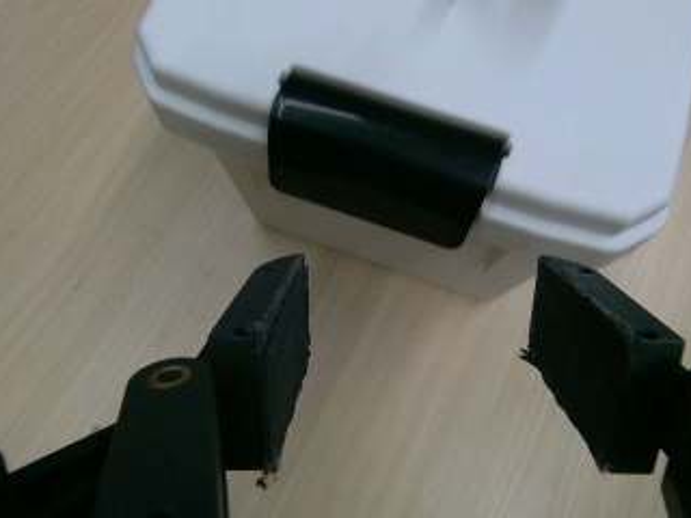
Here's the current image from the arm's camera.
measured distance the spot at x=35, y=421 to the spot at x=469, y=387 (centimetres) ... 23.1
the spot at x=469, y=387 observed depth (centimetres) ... 25.5
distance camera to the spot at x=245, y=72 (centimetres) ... 14.1
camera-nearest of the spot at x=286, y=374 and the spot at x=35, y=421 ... spot at x=286, y=374
